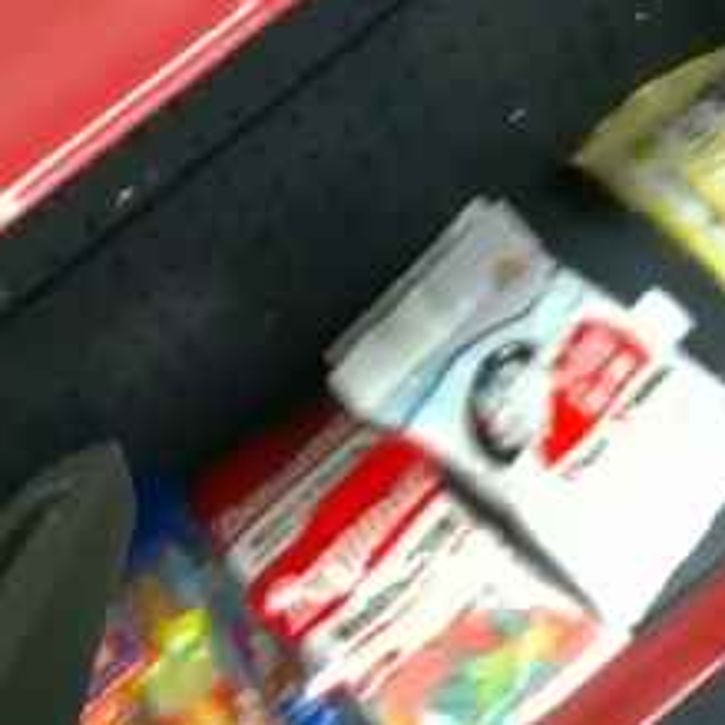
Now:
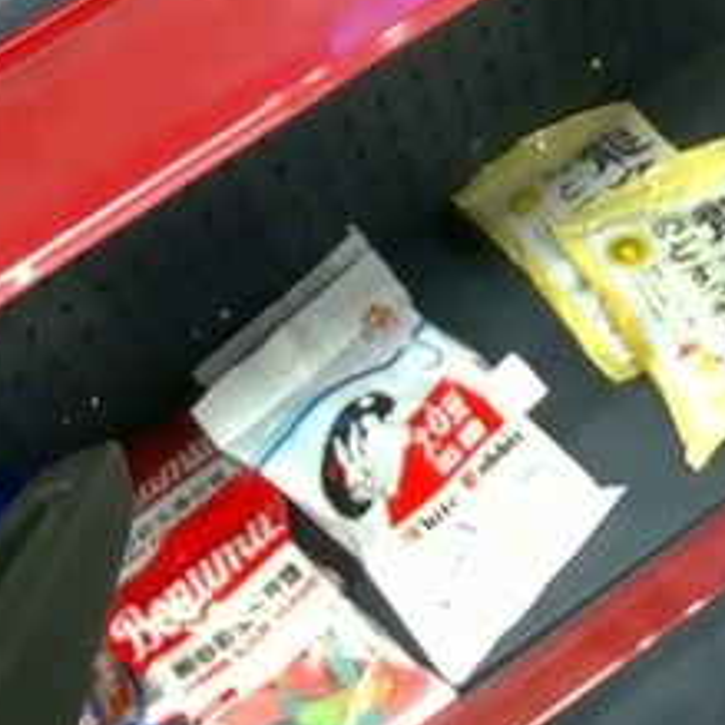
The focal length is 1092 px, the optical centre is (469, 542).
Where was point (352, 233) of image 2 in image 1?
[475, 199]
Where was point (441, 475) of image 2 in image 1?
[591, 414]
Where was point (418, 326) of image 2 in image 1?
[553, 271]
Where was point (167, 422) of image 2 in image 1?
[313, 397]
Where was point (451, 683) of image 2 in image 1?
[624, 626]
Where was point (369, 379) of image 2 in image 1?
[506, 329]
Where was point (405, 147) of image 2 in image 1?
[519, 105]
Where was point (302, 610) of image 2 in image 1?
[459, 565]
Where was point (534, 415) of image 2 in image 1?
[681, 346]
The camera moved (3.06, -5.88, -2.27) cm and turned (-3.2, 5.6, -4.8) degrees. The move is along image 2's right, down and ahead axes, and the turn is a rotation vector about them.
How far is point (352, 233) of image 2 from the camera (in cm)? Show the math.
Match in image 1: (475, 199)
Lens distortion: small
With the camera's turn undone = (475, 199) rotated by (3.2, -5.6, 4.8) degrees = (399, 127)
Disparity in y = 127 - 233 = -106 px
Pixels from centre = 127 - 542 = -415 px
Depth = (focal length * move down - pixels from centre * move ahead) / disparity = (1092 * (-5.88) - (-415) * (-2.27)) / (-106) = (-6420.96 - 942.05) / (-106) = -7363.01 / (-106) = 69.5 cm
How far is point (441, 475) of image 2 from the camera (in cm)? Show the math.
Match in image 1: (591, 414)
Lens distortion: small
With the camera's turn undone = (591, 414) rotated by (3.2, -5.6, 4.8) degrees = (497, 359)
Disparity in y = 359 - 475 = -116 px
Pixels from centre = 359 - 542 = -183 px
Depth = (focal length * move down - pixels from centre * move ahead) / disparity = (1092 * (-5.88) - (-183) * (-2.27)) / (-116) = (-6420.96 - 415.41) / (-116) = -6836.37 / (-116) = 58.9 cm
